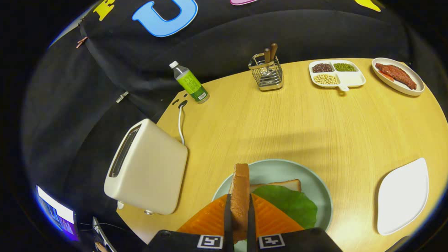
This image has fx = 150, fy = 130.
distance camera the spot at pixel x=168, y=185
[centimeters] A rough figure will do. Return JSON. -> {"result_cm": 29}
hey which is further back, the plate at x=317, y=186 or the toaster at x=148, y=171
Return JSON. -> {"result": "toaster"}
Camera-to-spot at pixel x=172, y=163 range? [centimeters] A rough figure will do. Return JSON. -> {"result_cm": 32}
